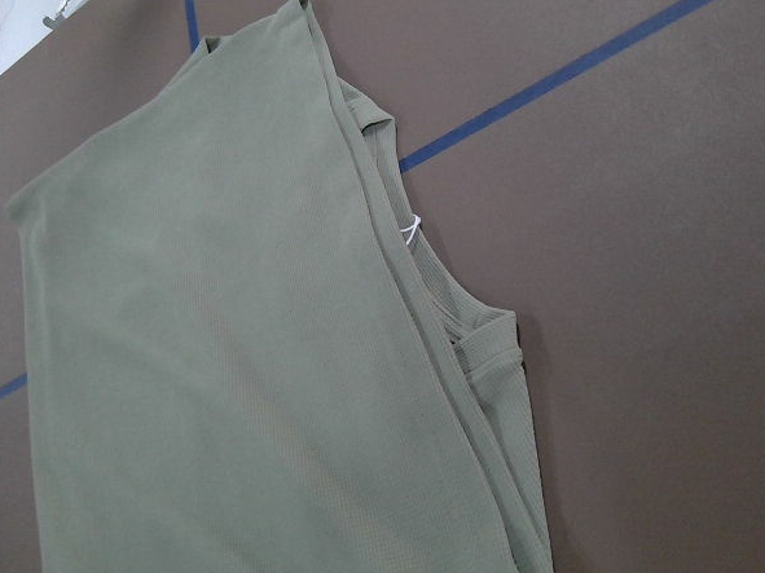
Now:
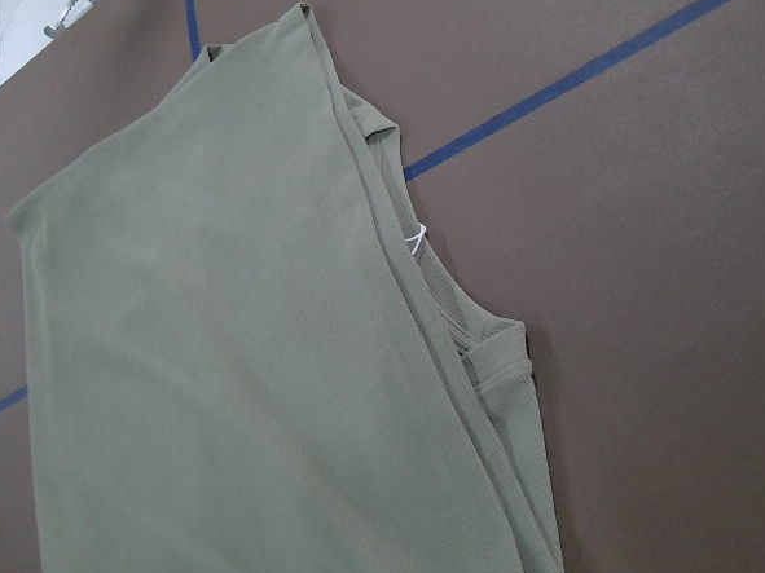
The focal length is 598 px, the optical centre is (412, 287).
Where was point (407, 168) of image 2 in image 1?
[402, 160]
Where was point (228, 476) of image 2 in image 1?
[224, 462]
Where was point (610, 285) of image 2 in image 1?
[599, 275]
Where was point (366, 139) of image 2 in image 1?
[363, 130]
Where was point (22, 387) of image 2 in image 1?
[22, 374]
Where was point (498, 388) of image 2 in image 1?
[489, 376]
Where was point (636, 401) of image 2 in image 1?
[623, 389]
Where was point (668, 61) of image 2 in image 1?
[660, 55]
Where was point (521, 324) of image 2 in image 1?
[511, 313]
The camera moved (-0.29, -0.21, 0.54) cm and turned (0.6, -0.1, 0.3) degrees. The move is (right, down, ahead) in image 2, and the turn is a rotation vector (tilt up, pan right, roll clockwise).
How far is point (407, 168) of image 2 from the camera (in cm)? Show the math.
Match in image 1: (402, 160)
Lens distortion: small
Without the rotation = (402, 160) rotated by (-0.6, 0.1, -0.3) degrees = (402, 167)
Shift in x = 402 - 407 = -5 px, too small to triangulate
Estimated depth ≈ 36.7 cm
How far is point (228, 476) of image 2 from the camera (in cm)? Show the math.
Match in image 1: (224, 462)
Lens distortion: small
Without the rotation = (224, 462) rotated by (-0.6, 0.1, -0.3) degrees = (225, 470)
Shift in y = 470 - 476 = -6 px, too small to triangulate
Estimated depth ≈ 35.3 cm
